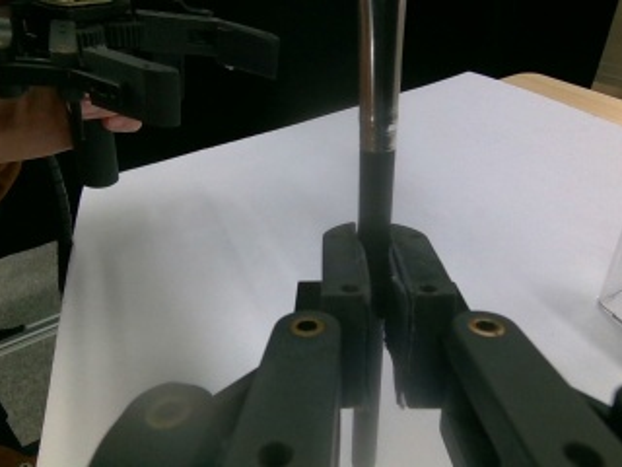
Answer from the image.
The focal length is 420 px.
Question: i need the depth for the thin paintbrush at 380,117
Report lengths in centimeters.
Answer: It's roughly 7.2 centimeters from the lens.

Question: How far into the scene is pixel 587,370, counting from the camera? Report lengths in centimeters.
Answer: Around 20.3 centimeters.

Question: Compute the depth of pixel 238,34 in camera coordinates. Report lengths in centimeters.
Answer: It's roughly 24.7 centimeters from the lens.

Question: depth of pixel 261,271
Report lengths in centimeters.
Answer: 30.5 centimeters, roughly.

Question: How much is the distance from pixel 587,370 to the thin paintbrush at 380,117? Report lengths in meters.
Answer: Somewhere around 0.203 meters.

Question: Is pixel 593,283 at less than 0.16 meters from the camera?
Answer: no

